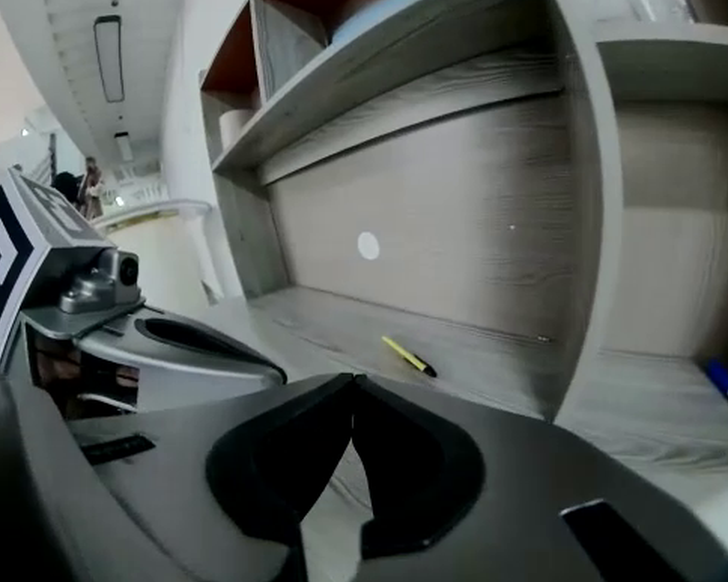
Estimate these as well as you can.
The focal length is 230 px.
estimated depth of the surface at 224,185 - 44.1 cm.
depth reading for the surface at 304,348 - 32.8 cm.
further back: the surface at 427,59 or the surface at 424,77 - The surface at 424,77.
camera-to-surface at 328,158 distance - 35.5 cm.
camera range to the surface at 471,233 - 25.9 cm.
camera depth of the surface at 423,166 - 26.0 cm.
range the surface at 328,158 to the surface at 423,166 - 18.6 cm.
